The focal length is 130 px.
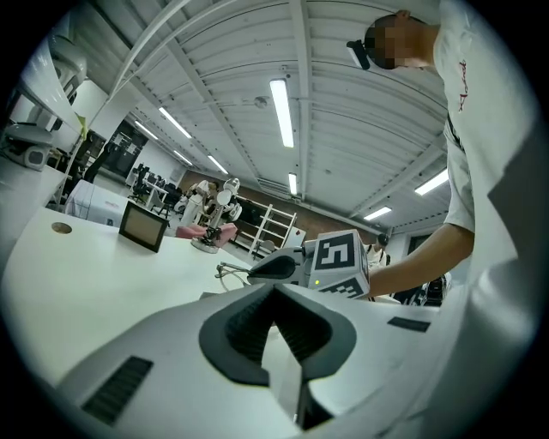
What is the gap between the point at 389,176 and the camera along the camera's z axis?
201.9cm

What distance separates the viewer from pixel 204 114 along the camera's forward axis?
2361 mm

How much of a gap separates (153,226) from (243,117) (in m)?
2.888

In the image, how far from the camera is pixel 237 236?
459.2cm

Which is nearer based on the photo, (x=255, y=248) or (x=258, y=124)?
(x=258, y=124)

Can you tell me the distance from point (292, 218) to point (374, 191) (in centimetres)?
262.2

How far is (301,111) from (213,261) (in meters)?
2.069

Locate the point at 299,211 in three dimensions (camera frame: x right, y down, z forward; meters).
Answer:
(0.960, -0.242, 4.601)

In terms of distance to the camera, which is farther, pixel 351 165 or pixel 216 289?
pixel 351 165

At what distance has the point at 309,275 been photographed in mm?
179

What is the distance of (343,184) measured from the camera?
3.101 m

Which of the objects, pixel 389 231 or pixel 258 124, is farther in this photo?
pixel 389 231

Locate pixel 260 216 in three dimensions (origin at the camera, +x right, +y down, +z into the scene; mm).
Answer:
(-460, -55, 4582)

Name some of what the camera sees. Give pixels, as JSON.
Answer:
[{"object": "glasses", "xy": [229, 271]}]

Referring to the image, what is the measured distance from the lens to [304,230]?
4439 mm

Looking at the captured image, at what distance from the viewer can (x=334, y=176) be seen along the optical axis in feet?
9.730

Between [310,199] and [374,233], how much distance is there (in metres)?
2.752

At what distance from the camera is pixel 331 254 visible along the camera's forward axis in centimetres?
15.6
